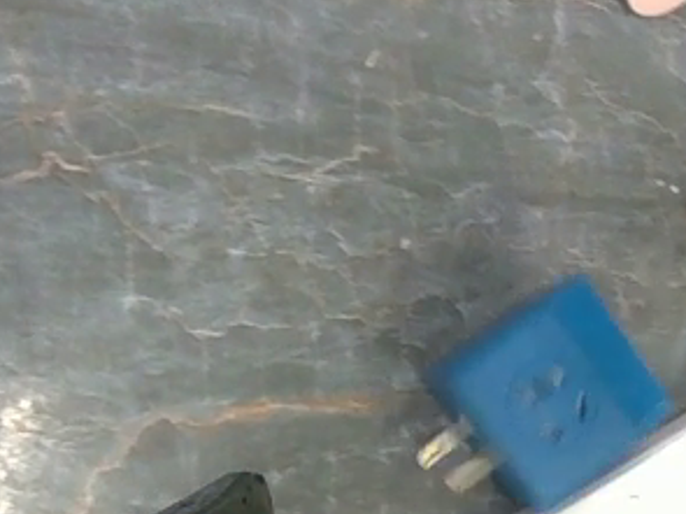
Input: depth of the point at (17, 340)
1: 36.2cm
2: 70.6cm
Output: 1
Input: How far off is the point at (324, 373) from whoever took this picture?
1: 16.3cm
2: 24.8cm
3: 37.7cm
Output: 3
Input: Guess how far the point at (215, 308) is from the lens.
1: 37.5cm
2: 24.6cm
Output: 1
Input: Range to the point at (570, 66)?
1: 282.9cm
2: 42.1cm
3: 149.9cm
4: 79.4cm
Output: 2
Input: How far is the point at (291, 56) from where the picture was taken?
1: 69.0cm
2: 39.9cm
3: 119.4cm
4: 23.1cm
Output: 2
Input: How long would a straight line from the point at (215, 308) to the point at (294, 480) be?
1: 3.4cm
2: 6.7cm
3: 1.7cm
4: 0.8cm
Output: 2
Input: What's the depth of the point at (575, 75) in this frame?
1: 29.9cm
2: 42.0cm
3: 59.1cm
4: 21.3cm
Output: 2
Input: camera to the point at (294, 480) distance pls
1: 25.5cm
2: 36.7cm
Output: 2
